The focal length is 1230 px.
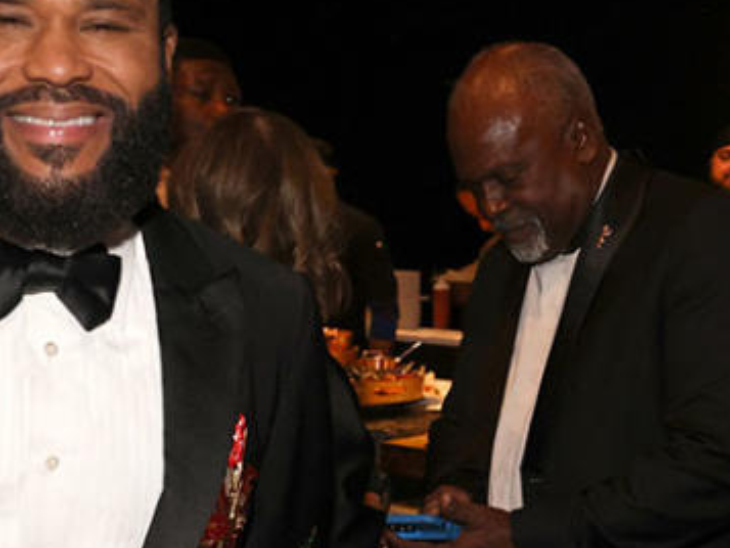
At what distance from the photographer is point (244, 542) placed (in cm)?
119

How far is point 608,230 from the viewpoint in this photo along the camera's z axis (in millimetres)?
1858

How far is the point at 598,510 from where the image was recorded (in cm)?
167

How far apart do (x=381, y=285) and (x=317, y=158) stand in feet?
7.19

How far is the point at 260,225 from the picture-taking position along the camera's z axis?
2.00 m

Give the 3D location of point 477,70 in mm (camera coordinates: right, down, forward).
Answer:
(180, -322, 1939)

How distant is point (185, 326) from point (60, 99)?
233mm

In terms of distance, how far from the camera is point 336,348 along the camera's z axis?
2703 mm

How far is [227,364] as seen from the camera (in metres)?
1.16

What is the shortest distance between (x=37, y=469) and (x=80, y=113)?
0.99 feet

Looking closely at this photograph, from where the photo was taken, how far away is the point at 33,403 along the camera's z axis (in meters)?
1.09

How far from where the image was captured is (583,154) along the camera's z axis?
6.25 ft

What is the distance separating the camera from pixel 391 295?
438 centimetres

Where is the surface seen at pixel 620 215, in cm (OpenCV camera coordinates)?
(40, -9, 186)

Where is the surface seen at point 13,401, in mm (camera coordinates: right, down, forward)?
(-292, 108, 1087)
